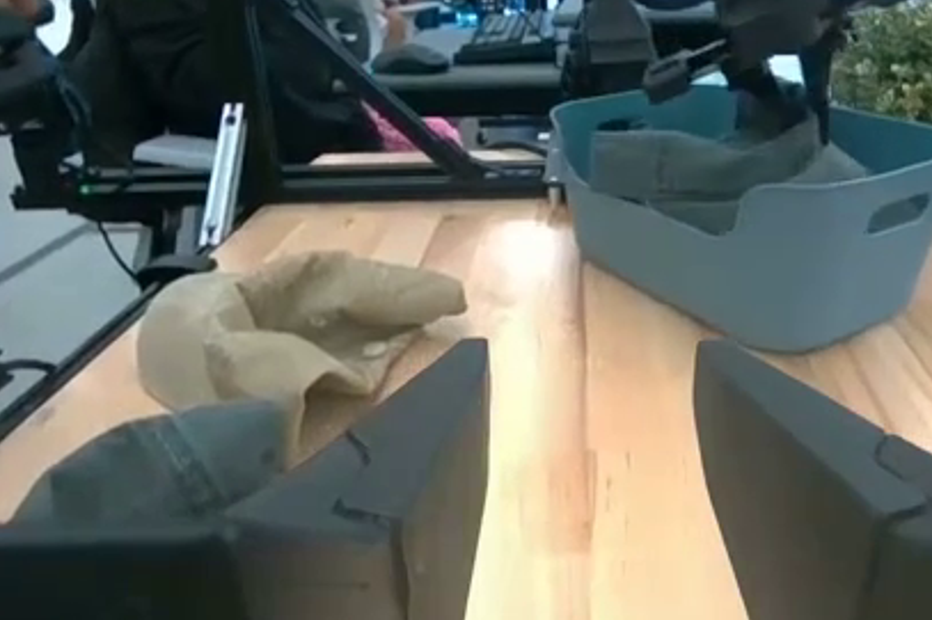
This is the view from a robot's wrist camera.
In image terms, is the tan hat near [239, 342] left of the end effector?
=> yes
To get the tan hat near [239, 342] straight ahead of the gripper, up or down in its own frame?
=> To aim directly at the tan hat near [239, 342], the end effector must shift, in its own frame, down.
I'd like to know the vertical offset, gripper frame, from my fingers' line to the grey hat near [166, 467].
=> Seen from the wrist camera, the grey hat near [166, 467] sits off the gripper axis vertically, at 14.9 cm down.
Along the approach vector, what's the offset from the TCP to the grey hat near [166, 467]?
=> In the gripper's forward direction, the gap from the tips to the grey hat near [166, 467] measures 17.2 cm.
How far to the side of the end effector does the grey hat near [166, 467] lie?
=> Taken left-right from the claw, the grey hat near [166, 467] is located 17.1 cm left.
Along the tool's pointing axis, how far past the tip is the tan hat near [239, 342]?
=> The gripper's remaining advance to be level with the tan hat near [239, 342] is 26.6 cm.
